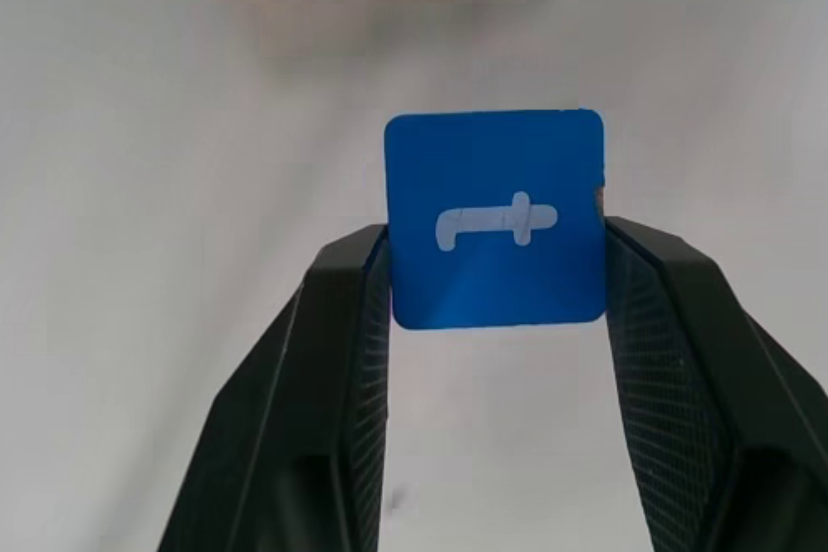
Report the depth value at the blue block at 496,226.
Roughly 3.8 inches from the viewpoint.

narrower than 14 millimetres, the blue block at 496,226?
Nope

